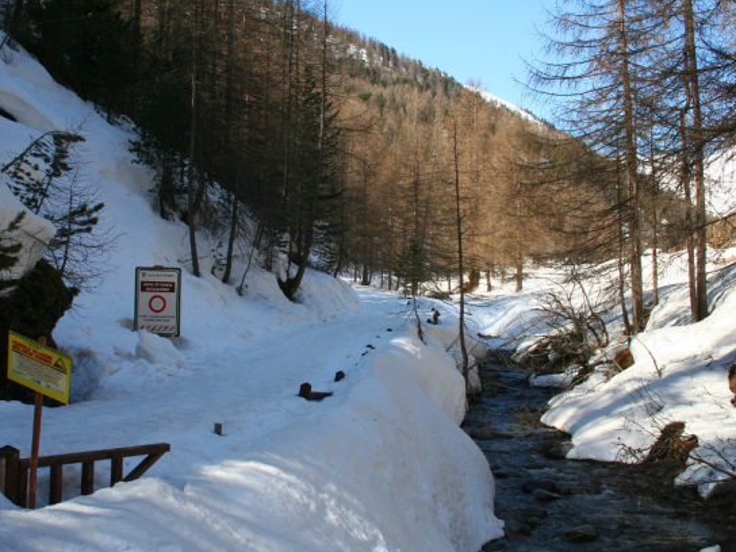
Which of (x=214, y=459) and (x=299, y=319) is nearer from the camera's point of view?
(x=214, y=459)

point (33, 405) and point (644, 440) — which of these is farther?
point (644, 440)

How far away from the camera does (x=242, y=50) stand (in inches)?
877

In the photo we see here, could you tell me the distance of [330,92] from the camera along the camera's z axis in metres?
25.7

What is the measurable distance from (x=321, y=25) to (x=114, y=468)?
24293mm

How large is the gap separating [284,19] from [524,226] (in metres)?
21.0

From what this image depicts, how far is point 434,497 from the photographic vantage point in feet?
26.4

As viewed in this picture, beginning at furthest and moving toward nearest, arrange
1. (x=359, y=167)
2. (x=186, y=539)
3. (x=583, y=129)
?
(x=359, y=167) → (x=583, y=129) → (x=186, y=539)

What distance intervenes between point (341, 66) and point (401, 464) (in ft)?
70.1

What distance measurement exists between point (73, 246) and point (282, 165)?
1261cm

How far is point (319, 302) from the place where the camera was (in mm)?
25643

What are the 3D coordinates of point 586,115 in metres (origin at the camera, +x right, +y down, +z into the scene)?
(5.95, -4.39, 15.08)

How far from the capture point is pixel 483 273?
171 ft

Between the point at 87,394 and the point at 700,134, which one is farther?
the point at 87,394

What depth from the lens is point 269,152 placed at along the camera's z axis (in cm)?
2341

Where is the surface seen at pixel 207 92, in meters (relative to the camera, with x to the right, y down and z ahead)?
(-5.86, -6.69, 19.51)

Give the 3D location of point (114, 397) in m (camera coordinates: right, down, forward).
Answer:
(-4.32, 2.06, 9.03)

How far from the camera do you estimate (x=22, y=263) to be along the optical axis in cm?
907

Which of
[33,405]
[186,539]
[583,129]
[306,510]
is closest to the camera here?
[186,539]

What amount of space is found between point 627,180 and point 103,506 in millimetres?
16478

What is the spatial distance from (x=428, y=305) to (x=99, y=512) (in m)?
32.1

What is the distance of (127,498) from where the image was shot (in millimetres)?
4027

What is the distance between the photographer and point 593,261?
15602 millimetres
